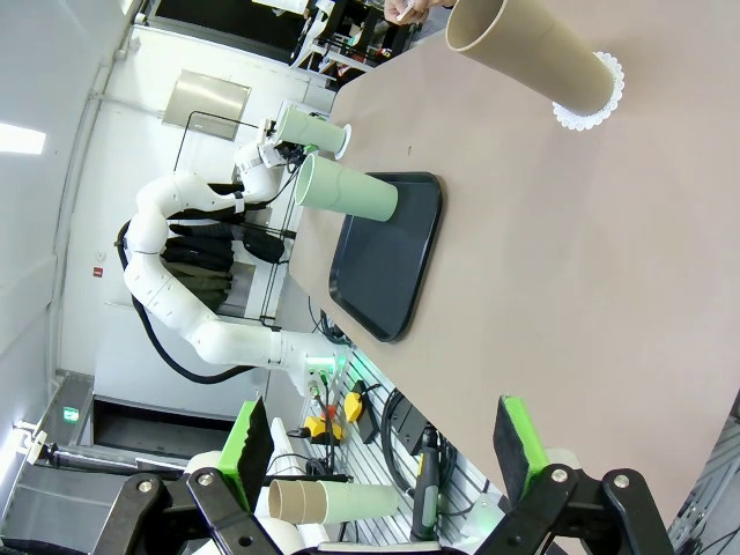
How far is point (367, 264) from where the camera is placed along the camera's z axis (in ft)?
2.488

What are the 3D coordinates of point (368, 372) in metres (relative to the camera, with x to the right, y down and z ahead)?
(-0.009, 0.195, 1.006)

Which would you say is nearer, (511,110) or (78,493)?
(511,110)

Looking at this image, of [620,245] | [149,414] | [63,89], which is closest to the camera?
[620,245]

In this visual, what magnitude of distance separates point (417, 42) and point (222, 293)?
3.046 m

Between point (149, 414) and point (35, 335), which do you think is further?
point (149, 414)

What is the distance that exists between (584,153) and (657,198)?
0.333 ft

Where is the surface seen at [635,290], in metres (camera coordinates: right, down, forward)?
(0.216, -0.001, 0.299)

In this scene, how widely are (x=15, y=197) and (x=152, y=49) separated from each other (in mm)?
2195

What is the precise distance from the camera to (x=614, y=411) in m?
0.296

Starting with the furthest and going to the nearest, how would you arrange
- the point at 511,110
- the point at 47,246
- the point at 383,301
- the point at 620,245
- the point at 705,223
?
the point at 47,246
the point at 383,301
the point at 511,110
the point at 620,245
the point at 705,223

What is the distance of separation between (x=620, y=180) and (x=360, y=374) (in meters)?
0.810

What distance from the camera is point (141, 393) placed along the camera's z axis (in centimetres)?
436.8

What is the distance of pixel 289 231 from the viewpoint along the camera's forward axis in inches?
179.17

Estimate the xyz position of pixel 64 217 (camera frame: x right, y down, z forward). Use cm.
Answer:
(-306.4, -74.0, 335.1)

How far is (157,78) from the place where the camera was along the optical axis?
139.51 inches

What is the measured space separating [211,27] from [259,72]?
0.823 metres

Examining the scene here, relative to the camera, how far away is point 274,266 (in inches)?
181.50

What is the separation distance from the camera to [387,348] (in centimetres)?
64.6

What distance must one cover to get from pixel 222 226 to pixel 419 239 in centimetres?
379.7

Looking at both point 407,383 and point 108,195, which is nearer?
point 407,383

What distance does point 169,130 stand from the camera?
376.0 cm

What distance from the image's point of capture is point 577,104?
1.130ft
